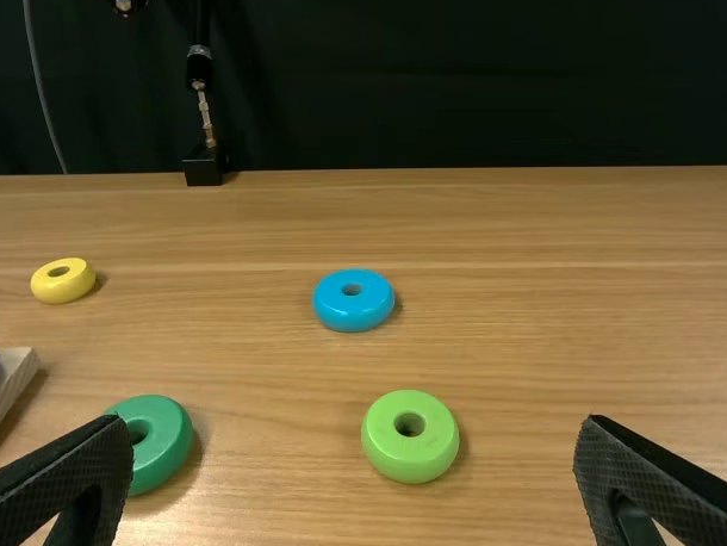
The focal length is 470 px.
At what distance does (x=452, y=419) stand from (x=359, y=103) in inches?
20.58

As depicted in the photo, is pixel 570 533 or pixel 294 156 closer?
pixel 570 533

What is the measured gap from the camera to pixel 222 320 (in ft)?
1.186

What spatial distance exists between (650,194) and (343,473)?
48.2cm

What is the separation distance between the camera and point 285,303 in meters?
0.378

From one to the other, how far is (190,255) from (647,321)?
1.298 ft

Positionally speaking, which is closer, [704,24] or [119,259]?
[119,259]

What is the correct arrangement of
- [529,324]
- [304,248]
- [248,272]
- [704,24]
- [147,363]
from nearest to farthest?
[147,363], [529,324], [248,272], [304,248], [704,24]

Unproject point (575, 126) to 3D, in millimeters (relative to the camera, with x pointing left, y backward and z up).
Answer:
(-300, -661, 208)

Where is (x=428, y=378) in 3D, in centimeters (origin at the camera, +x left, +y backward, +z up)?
(-4.3, -30.7, -7.0)

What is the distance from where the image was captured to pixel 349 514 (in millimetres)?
233

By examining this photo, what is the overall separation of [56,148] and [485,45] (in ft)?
1.981

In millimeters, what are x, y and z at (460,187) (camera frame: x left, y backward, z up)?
(-116, -556, 102)

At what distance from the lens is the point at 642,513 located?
7.9cm

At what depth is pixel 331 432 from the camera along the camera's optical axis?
27.4 cm

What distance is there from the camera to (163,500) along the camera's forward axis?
239mm

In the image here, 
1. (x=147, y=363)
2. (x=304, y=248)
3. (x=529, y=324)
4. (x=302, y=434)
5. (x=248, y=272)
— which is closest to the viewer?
(x=302, y=434)

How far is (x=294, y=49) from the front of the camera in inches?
24.79

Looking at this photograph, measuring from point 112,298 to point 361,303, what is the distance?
0.217 meters

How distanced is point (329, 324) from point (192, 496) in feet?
0.480

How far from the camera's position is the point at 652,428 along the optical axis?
0.894 ft

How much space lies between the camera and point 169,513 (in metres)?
0.233

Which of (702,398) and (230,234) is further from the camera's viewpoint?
(230,234)
